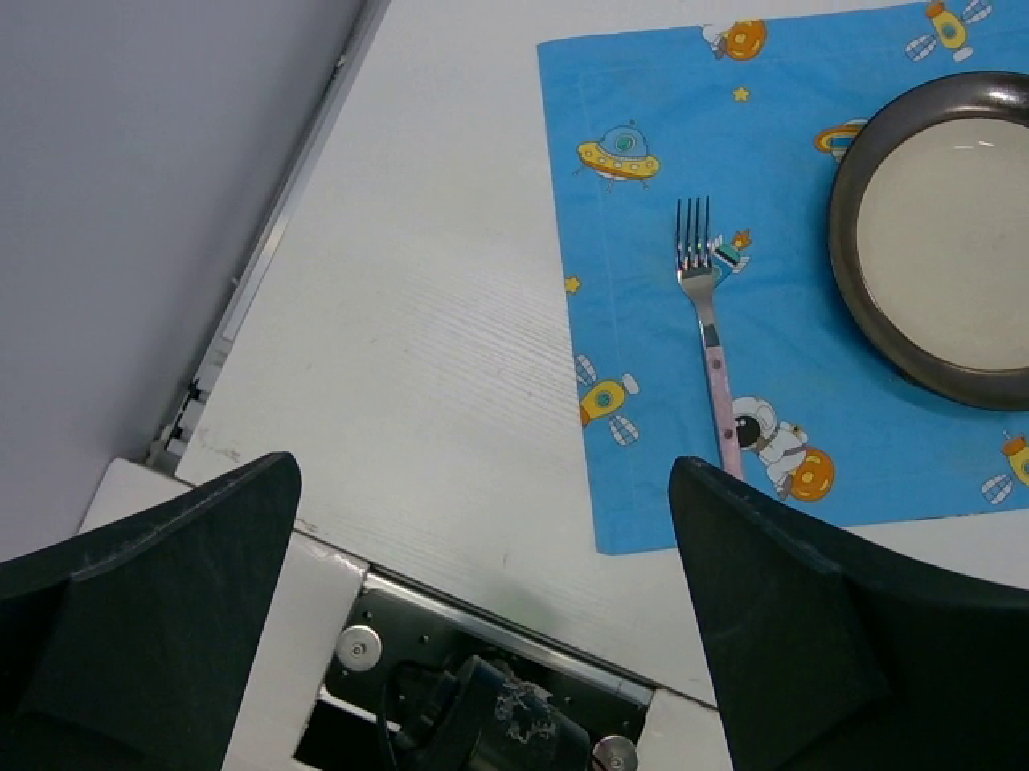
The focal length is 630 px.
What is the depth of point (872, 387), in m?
0.413
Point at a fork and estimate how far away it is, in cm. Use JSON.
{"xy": [695, 269], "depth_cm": 42.3}
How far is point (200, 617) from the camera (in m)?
0.102
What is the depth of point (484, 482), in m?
0.416
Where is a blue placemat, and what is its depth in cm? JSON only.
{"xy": [742, 113], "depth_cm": 43.2}
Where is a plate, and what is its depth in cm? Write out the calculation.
Position in the image: (930, 188)
Endpoints: (928, 84), (928, 387)
Size in pixels = 387 - 84 = 303 px
Physical size: about 19.7 cm
Distance = focal length * physical size / size in pixels = 630 * 19.7 / 303 = 41.0 cm
